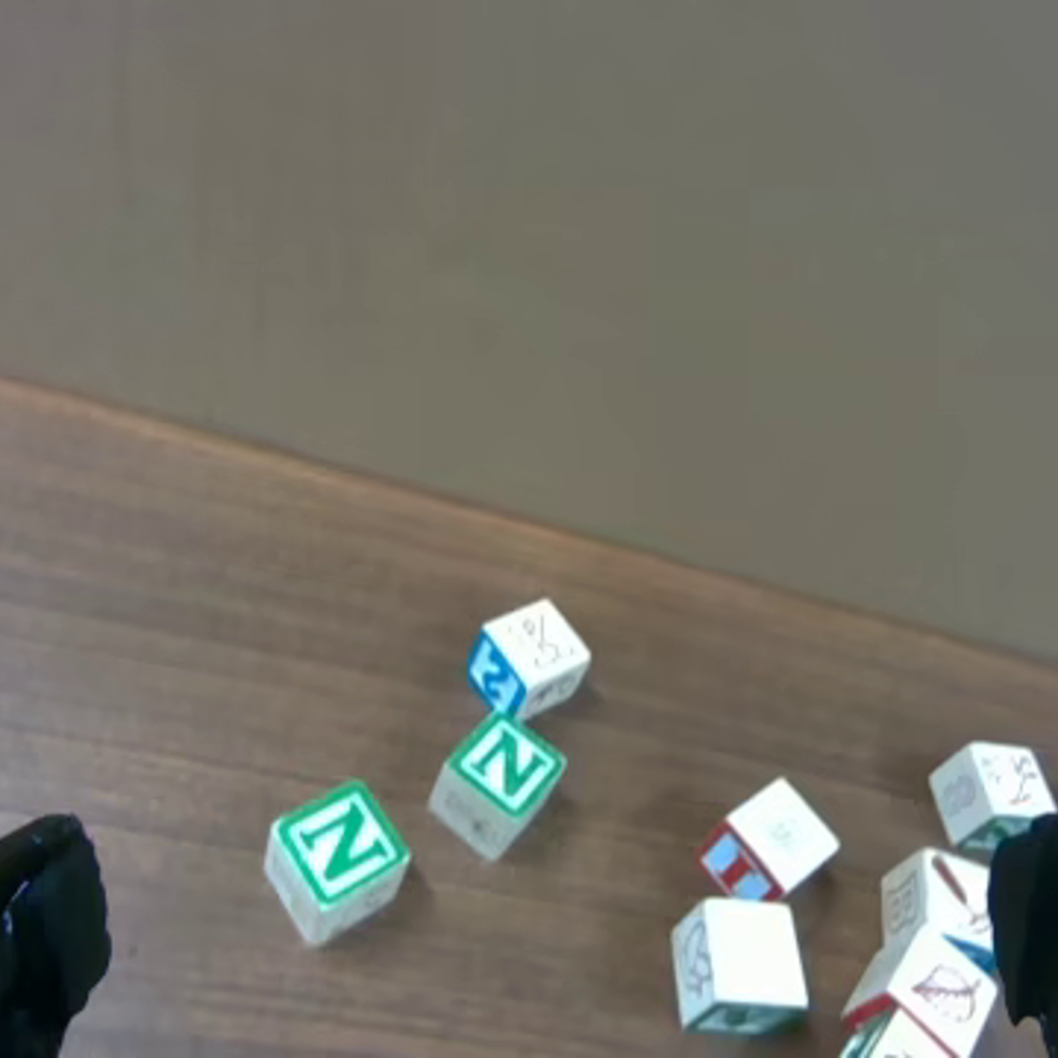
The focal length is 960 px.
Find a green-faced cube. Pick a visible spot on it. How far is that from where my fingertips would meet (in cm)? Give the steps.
Where the fingertips would meet: at (552, 868), depth ≈ 9.5 cm
Green-faced cube: at (336, 847), depth ≈ 26.9 cm
Ahead = object depth - fingertip depth = 26.9 - 9.5 = 17.4 cm
Right of the fingertips ≈ -6.3 cm
Down from the fingertips ≈ 5.6 cm
Straight-line distance = √(ahead² + right² + down²) = √(17.4² + (-6.3)² + 5.6²) = 19.3 cm
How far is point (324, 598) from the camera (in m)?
0.365
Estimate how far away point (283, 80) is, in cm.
29.9
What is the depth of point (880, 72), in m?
0.282
